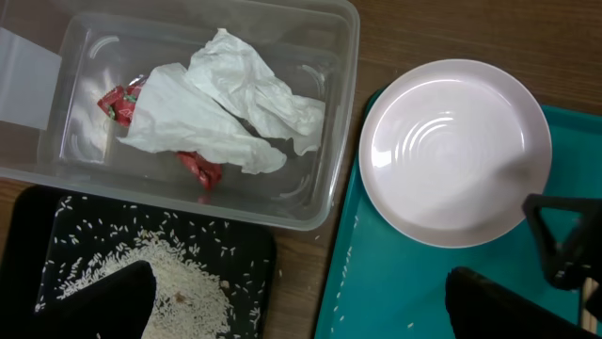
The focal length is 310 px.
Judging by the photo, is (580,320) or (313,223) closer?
(313,223)

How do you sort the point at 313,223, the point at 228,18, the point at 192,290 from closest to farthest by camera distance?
the point at 313,223 → the point at 228,18 → the point at 192,290

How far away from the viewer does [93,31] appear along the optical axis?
0.347 metres

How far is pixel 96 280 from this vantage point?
33.3cm

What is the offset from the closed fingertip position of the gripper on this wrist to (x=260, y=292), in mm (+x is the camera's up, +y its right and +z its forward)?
(-96, -44, 231)

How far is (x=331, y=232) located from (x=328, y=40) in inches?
7.78

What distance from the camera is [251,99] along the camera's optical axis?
1.014 feet

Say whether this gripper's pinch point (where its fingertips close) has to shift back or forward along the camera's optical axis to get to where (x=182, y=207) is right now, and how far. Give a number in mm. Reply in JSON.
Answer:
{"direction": "forward", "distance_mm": 160}

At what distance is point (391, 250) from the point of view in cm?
32.4

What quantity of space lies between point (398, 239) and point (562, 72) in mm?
258

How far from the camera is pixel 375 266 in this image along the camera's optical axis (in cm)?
32.4

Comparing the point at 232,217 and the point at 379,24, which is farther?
the point at 379,24

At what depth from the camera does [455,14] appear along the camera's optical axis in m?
0.342

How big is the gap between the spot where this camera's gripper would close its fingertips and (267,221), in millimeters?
144

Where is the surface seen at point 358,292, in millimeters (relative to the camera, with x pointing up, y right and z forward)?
(-129, 60, 323)

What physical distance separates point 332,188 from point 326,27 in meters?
0.140

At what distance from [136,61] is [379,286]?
36.9cm

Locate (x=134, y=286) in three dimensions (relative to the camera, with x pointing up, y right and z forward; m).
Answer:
(-0.032, -0.046, 0.084)

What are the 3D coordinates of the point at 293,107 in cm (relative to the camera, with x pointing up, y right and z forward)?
(6.4, -0.8, 31.4)

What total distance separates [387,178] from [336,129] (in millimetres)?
105

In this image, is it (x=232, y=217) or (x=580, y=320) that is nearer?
(x=232, y=217)

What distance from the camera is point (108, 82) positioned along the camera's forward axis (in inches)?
13.71

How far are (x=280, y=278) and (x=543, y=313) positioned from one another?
289mm

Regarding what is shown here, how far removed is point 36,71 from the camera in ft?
0.985

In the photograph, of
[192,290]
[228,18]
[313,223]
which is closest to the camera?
[313,223]

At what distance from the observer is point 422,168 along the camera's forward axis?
323 mm

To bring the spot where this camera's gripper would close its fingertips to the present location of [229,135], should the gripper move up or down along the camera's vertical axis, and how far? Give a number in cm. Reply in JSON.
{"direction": "up", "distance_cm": 6.9}
